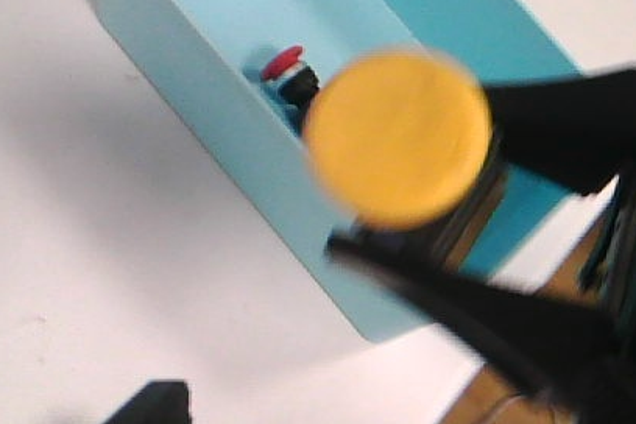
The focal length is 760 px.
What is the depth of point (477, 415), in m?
1.400
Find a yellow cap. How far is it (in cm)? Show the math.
Pixel: (399, 125)
Edge pixels: (338, 198), (466, 70)
Span in the image = √((466 - 338)² + (198 - 70)²) = 181 px
Actual span ≈ 4.0 cm
Depth = focal length × actual span / span in the image = 760 × 4.0 / 181 = 16.8 cm
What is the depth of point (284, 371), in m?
0.507
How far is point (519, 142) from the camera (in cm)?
21.5
